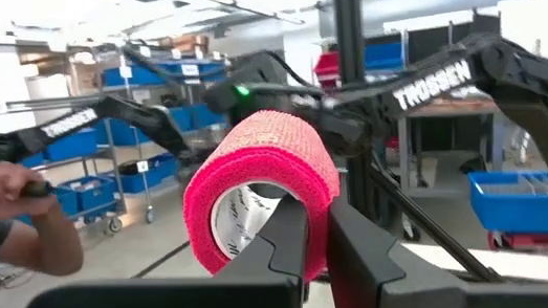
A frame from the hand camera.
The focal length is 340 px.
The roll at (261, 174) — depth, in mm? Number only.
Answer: 93
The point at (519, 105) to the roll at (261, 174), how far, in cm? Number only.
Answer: 43.2
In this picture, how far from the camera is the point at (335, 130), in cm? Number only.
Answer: 31.8
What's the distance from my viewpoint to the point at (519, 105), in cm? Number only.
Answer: 39.6
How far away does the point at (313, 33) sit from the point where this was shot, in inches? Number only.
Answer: 198.9
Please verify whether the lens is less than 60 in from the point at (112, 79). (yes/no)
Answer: no
